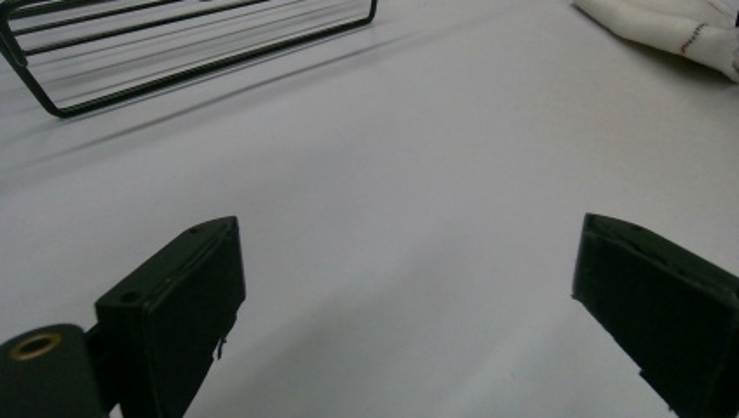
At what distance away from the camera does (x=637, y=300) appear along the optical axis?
0.075 meters

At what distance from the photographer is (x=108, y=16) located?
241mm

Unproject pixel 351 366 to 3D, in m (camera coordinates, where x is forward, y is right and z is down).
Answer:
(0.128, -0.006, 0.053)

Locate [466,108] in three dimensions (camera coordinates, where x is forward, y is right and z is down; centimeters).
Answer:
(22.0, 5.6, -5.9)

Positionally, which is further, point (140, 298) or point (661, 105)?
point (661, 105)

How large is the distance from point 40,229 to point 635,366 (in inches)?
9.12

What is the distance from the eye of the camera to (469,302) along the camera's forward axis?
14.6 cm

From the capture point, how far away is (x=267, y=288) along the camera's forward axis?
0.466 feet

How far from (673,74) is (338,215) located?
0.275 meters

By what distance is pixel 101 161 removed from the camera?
0.559 ft

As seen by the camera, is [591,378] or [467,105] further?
[467,105]

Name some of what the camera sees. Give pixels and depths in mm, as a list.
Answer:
- cloth (663, 26): 274 mm

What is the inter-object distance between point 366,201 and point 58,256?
122 mm

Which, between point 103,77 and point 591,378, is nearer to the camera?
point 591,378

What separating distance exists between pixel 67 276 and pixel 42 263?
0.037 feet

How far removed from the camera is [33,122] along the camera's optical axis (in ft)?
0.591

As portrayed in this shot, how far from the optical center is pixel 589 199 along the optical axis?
7.34 inches

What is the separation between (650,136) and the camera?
0.223m
